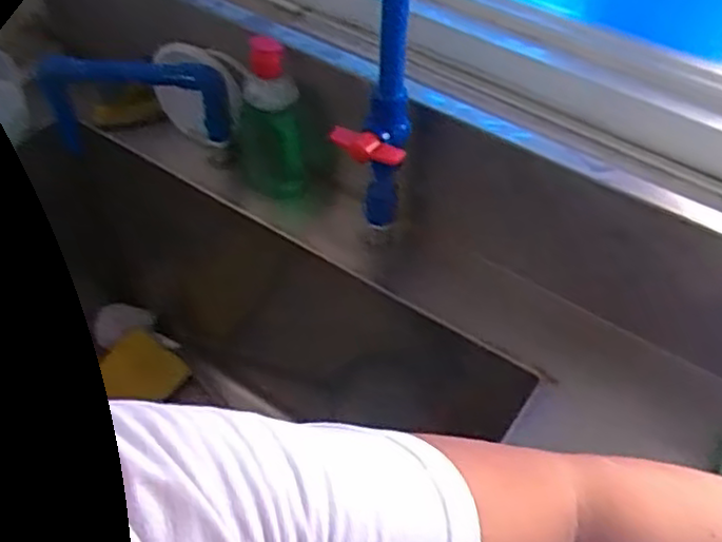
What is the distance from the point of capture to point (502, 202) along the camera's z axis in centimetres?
66.3

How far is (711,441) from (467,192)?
290 mm

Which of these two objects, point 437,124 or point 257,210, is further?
point 257,210

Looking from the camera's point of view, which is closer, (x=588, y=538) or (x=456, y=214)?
(x=588, y=538)

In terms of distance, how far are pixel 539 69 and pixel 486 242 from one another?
163 millimetres

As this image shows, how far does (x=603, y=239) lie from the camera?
0.622 m

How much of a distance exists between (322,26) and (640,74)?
1.036 ft

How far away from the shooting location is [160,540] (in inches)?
9.19

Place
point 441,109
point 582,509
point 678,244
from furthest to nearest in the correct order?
point 441,109 → point 678,244 → point 582,509

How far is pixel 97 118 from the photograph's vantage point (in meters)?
0.842

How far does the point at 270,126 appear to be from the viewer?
734mm

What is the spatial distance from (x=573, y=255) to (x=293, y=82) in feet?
0.976

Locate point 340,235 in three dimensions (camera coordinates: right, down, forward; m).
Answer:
(-0.019, -0.034, 0.733)

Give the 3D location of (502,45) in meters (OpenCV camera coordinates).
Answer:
(0.128, -0.205, 0.687)

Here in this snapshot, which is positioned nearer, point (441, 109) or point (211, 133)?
point (441, 109)

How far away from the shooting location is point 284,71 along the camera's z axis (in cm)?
69.1

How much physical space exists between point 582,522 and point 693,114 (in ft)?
1.244

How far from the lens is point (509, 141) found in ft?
1.989

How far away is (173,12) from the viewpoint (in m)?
0.760

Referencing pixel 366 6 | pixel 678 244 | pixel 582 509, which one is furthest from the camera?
pixel 366 6

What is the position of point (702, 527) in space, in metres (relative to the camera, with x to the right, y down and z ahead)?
(0.179, 0.134, 0.396)

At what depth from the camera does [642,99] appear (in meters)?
0.631

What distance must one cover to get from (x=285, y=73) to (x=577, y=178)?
11.06 inches
